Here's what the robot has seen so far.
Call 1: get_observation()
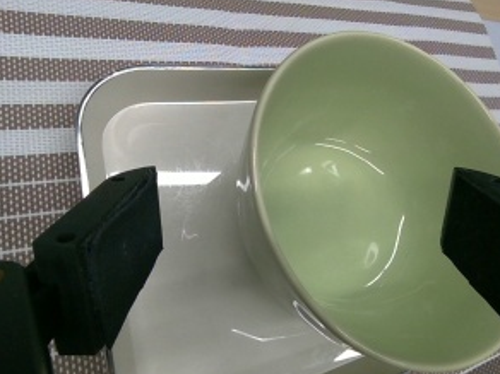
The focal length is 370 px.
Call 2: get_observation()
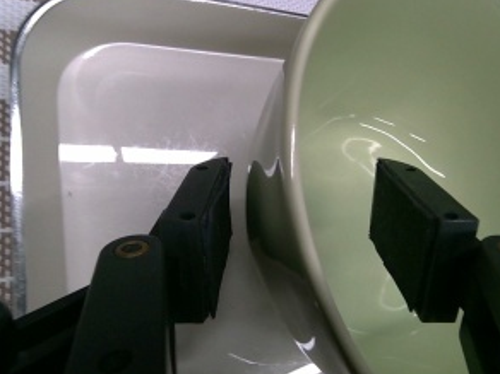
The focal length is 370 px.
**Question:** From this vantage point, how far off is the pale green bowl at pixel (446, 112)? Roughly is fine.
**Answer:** 12 centimeters.

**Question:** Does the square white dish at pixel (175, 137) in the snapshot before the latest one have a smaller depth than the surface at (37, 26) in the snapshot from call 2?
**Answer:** No.

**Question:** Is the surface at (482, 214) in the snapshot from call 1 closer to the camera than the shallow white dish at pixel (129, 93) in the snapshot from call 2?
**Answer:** Yes.

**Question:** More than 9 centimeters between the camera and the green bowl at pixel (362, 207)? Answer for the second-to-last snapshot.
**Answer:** Yes.

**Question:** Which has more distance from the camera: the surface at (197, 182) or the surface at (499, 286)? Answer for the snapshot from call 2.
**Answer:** The surface at (197, 182).

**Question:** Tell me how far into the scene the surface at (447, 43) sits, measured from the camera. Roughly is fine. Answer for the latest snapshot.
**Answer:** 10 centimeters.

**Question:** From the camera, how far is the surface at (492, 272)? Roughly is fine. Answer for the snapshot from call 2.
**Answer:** 6 centimeters.

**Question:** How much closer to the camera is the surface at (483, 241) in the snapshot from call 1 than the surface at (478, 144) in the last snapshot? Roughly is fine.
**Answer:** 4 centimeters.

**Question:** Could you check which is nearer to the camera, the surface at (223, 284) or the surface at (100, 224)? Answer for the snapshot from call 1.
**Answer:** The surface at (100, 224).

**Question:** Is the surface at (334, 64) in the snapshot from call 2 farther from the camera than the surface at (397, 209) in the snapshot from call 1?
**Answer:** No.

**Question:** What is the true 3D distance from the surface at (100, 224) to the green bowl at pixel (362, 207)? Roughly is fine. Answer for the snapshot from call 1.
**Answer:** 15 centimeters.

